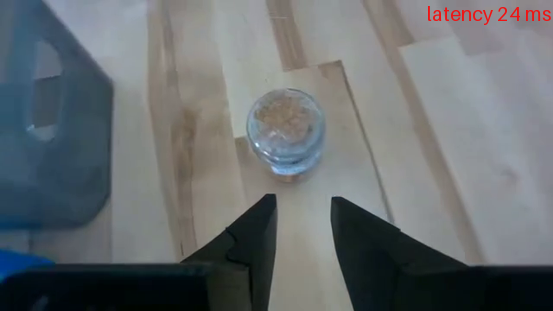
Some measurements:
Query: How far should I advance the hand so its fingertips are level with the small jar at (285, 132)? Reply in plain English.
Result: About 1.2 in.
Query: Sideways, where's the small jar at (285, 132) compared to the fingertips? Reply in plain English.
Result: 0.3 in to the left to line up with the small jar at (285, 132).
